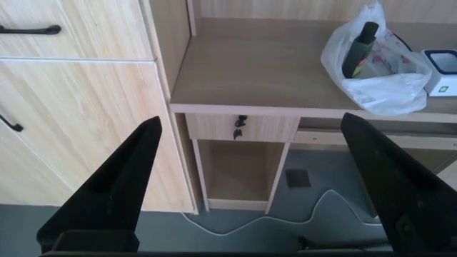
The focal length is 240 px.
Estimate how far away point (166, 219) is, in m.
1.040
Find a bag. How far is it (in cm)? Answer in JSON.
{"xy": [388, 93], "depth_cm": 47.4}
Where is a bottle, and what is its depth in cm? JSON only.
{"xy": [364, 41], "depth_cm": 54.4}
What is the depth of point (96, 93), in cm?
52.2
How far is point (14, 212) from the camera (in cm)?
104.6
